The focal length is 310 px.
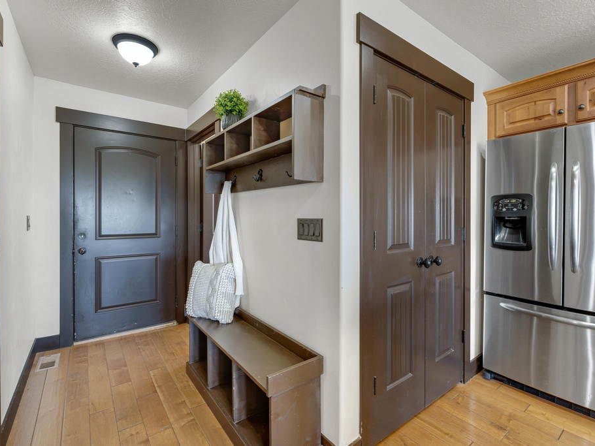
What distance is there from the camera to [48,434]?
1.75m

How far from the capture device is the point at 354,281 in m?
1.53

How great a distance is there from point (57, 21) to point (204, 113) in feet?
4.08

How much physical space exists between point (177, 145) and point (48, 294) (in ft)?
6.20

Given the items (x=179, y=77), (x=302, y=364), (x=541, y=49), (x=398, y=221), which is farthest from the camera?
(x=179, y=77)

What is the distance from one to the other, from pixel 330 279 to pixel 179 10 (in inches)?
70.5

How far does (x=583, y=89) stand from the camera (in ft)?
6.38

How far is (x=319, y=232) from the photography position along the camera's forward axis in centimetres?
159

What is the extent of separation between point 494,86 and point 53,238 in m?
4.07

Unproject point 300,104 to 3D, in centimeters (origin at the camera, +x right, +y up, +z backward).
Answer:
(1, 56, -147)

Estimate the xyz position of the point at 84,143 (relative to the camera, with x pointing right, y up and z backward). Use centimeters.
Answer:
(-205, 76, -299)

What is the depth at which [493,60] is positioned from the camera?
238 cm

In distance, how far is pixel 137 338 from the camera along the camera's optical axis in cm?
311

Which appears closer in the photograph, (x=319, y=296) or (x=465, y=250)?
(x=319, y=296)

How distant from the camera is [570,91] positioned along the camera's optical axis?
199cm

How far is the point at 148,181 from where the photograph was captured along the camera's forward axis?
130 inches

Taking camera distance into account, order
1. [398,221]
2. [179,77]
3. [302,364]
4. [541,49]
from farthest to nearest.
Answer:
1. [179,77]
2. [541,49]
3. [398,221]
4. [302,364]

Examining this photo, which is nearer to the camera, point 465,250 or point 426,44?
point 426,44

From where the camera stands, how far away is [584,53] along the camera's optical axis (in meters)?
2.28

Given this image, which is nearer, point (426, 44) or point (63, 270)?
point (426, 44)

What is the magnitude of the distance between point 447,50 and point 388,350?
1.96m

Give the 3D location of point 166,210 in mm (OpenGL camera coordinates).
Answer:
(-1447, 137, -3420)

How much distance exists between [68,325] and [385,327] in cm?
293
